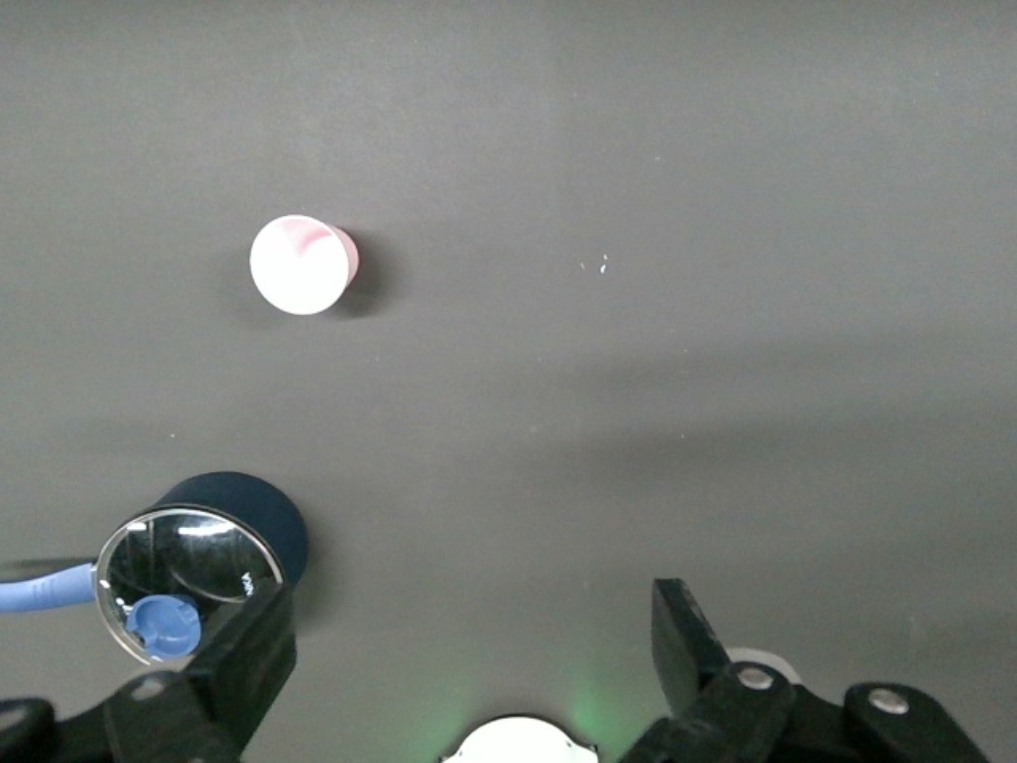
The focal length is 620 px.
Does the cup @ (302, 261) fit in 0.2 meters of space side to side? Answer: yes
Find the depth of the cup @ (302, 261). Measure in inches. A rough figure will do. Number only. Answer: 20
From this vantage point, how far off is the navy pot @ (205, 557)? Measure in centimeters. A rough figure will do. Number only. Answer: 57
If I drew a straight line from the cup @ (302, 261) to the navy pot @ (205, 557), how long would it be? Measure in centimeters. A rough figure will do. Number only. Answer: 29
